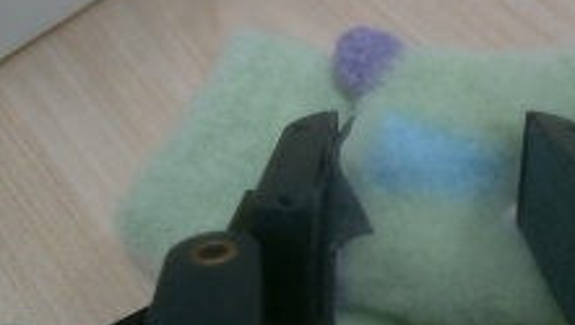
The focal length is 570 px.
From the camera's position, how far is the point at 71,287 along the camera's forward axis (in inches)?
5.20

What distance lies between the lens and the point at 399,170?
0.097 metres

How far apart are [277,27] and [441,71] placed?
50 millimetres

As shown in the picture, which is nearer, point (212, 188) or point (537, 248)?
point (537, 248)

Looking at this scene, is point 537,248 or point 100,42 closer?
point 537,248

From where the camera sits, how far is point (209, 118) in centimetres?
12.8

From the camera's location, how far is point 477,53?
135 mm

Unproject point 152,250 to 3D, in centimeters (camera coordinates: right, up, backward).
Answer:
(-2.6, -1.7, -12.0)

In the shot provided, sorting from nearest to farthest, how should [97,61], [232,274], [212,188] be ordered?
[232,274]
[212,188]
[97,61]

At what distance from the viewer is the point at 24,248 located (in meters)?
0.138

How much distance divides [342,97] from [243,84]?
24mm

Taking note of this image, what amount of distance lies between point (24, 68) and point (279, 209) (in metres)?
0.112

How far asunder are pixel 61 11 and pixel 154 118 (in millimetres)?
40

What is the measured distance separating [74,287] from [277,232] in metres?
0.075

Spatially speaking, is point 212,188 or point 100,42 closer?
point 212,188

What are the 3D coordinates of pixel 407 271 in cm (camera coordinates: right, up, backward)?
(1.9, -1.8, -9.1)

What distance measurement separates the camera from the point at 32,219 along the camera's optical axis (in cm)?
14.0

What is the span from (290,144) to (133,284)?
0.058 m

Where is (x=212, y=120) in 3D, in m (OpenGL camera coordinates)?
(-0.016, 0.009, -0.127)

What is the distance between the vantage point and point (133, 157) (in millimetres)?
142

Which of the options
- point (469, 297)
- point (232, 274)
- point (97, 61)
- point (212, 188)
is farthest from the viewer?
point (97, 61)

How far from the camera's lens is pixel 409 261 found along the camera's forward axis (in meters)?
0.091

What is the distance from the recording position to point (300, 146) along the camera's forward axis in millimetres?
90
